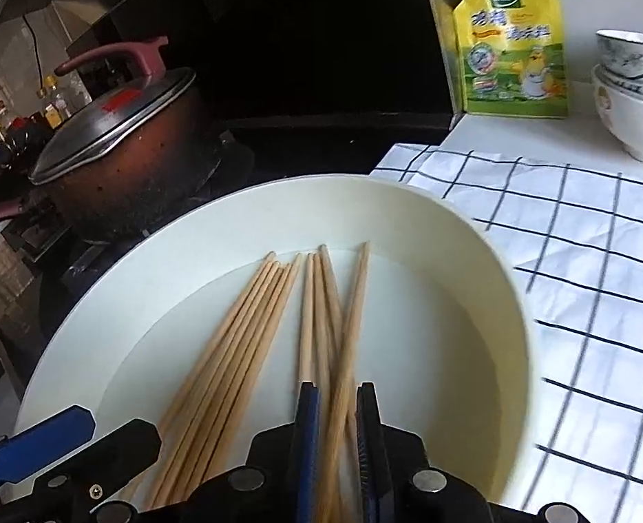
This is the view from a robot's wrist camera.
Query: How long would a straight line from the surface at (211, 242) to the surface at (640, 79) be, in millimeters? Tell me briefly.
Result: Roughly 373mm in a straight line.
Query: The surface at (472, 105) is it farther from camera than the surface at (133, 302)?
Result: yep
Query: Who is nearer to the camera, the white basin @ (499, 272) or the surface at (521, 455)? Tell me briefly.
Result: Going with the surface at (521, 455).
